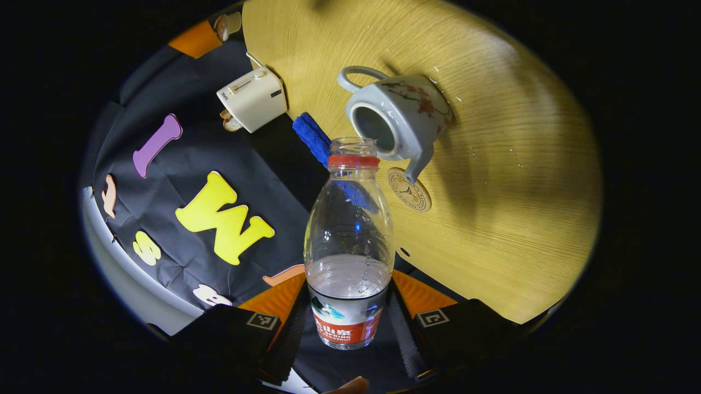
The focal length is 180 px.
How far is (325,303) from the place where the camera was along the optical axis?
0.298ft

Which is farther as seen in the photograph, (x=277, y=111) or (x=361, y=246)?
(x=277, y=111)

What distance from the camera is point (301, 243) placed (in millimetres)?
599

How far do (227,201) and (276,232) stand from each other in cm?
22.3

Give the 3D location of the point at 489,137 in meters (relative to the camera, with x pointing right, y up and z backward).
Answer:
(0.112, 0.056, -0.096)

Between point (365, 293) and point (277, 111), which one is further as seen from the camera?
point (277, 111)

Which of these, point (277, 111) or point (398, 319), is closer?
point (398, 319)

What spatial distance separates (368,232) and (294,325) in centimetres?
7.5

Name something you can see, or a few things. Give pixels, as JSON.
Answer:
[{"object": "teapot", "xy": [400, 117]}, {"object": "tilted water bottle", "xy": [349, 246]}]

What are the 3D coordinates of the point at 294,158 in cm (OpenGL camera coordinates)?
(-18.7, 15.4, -55.2)

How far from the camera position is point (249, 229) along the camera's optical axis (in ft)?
1.772

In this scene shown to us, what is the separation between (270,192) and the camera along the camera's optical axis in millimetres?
540

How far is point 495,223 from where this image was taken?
0.145 metres

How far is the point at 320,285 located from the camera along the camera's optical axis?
9.2 centimetres

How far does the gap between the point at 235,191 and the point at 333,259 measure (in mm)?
565

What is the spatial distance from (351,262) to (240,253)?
653mm

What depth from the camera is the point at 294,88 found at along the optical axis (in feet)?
1.152

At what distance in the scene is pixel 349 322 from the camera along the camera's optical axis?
0.091m
